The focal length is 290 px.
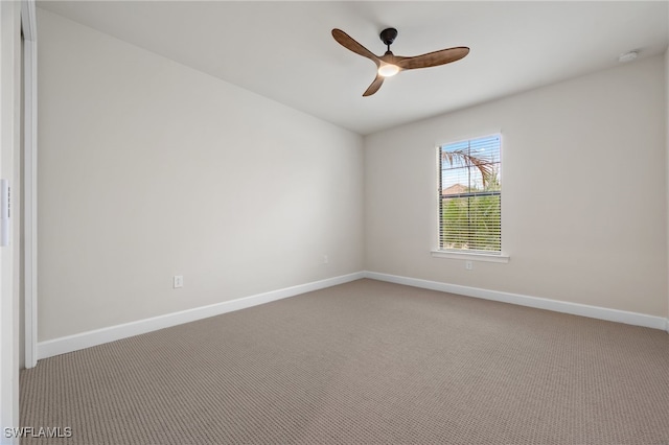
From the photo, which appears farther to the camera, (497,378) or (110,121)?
(110,121)

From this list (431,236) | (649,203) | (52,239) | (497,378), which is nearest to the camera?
(497,378)

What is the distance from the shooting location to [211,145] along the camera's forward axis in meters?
3.34

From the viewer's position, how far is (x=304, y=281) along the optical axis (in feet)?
14.6

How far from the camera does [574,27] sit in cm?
247

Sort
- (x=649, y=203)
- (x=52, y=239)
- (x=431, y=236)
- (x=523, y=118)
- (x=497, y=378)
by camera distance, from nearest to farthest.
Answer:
(x=497, y=378) → (x=52, y=239) → (x=649, y=203) → (x=523, y=118) → (x=431, y=236)

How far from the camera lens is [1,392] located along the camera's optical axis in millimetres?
774

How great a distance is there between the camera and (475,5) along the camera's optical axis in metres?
2.25

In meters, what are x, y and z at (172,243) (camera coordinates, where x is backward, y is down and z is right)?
(-3.03, 0.22, -1.66)

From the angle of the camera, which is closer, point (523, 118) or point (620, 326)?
point (620, 326)

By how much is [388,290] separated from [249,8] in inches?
149

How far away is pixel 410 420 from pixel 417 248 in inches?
133

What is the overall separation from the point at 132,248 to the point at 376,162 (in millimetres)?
3930

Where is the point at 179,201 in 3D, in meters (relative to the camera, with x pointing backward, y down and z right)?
(-3.07, -0.22, -1.62)

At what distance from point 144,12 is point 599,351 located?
4562mm

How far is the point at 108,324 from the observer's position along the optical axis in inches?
103

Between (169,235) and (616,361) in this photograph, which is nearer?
(616,361)

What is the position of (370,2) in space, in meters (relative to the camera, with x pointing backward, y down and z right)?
(-2.22, -1.66, 0.27)

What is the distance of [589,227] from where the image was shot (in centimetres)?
327

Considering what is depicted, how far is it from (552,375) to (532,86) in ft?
10.4

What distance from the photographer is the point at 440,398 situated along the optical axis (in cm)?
178

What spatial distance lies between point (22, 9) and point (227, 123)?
1761 millimetres

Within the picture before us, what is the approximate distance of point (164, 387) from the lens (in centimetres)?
191
